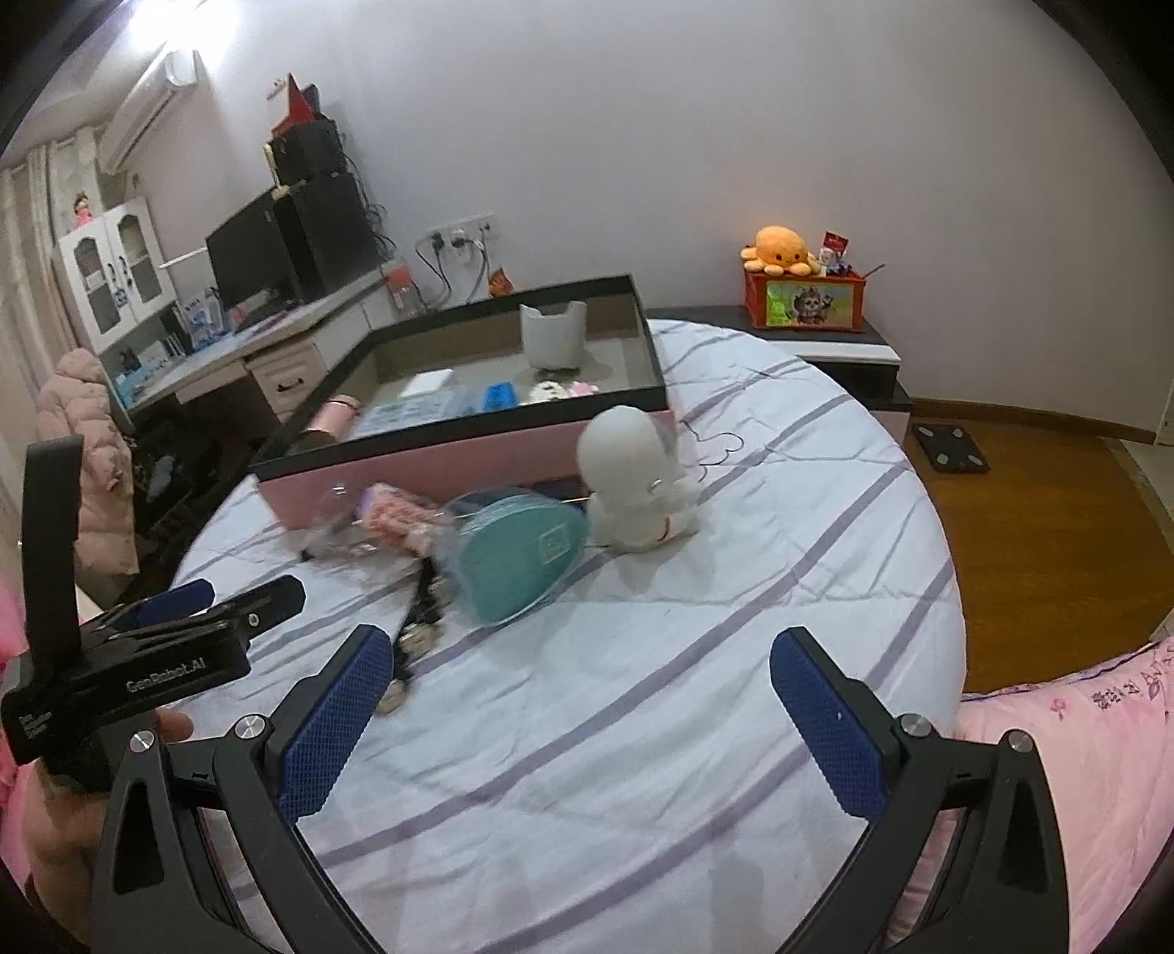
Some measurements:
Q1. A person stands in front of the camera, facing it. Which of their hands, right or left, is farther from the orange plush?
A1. right

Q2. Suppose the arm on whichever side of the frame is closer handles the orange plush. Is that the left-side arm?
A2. no

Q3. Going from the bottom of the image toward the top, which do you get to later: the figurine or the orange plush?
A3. the orange plush

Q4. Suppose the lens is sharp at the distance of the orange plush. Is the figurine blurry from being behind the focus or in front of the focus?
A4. in front of the focus

